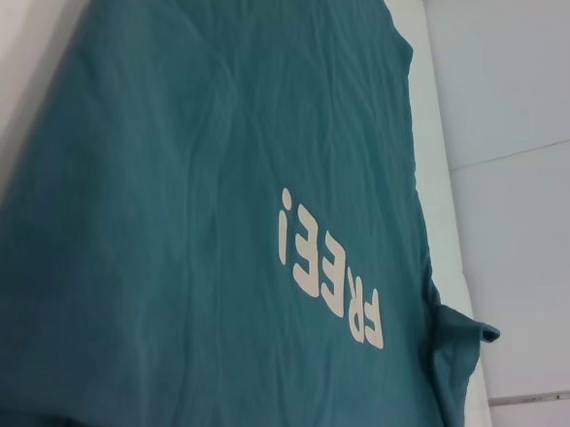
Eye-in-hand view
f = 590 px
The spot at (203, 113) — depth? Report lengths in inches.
10.4 inches
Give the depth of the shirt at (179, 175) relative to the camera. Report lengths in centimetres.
23.7 centimetres
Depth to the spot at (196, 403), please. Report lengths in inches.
8.2 inches
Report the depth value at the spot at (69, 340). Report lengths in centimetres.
14.8 centimetres
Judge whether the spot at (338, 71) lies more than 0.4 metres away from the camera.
yes
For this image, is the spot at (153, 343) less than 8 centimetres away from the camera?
no
